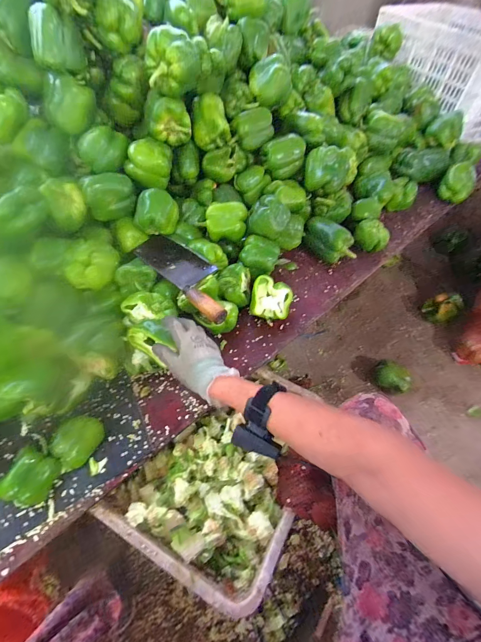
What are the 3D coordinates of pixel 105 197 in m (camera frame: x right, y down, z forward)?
(-0.280, -0.256, 0.609)

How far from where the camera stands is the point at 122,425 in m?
0.533

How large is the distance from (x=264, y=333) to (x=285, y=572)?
1.736 ft

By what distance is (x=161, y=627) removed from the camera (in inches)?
23.92

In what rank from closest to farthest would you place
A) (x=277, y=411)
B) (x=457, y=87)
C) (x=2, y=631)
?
(x=277, y=411), (x=2, y=631), (x=457, y=87)

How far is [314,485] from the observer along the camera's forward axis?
48.7cm

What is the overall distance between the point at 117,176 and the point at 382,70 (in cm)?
92.1

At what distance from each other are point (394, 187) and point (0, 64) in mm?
946

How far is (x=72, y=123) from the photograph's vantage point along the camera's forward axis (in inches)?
23.97

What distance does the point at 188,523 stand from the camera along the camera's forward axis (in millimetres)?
495

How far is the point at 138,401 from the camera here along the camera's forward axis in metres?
0.560

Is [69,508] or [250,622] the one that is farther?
[250,622]

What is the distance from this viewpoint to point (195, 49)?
0.586 metres

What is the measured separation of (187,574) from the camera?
1.416ft

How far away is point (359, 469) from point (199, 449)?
12.60 inches

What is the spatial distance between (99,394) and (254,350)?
0.318m

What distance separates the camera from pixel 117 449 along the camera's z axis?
0.512m

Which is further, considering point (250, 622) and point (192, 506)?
point (250, 622)

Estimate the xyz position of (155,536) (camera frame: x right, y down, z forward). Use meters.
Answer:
(-0.138, 0.348, 0.475)

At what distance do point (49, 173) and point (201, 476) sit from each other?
2.266ft

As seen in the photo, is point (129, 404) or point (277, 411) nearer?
point (277, 411)

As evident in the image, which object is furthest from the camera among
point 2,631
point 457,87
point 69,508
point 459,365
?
point 457,87

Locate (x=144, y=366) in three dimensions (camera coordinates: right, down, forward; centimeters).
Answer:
(-18.7, 8.8, 57.0)
